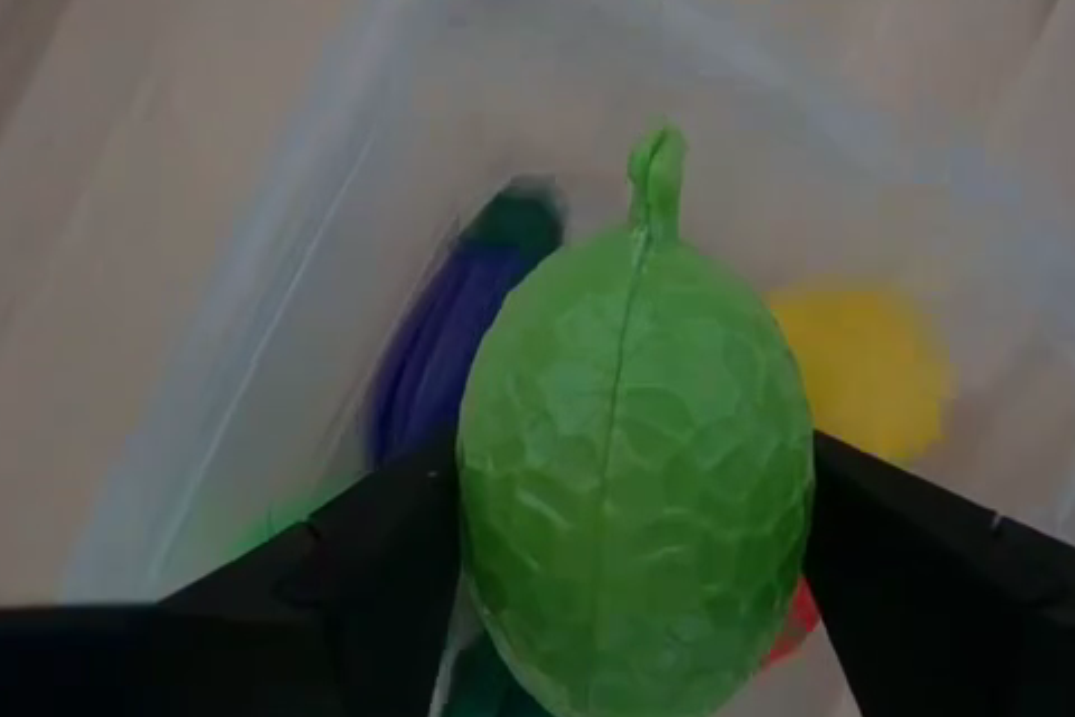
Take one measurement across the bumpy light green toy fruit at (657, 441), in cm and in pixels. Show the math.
Real size: about 4.4 cm
Endpoints: (459, 425), (814, 454)
Size in pixels = sqrt((814 - 459)^2 + (454 - 425)^2) = 356 px
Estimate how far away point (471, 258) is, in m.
0.150
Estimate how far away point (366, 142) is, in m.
0.170
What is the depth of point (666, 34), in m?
0.181
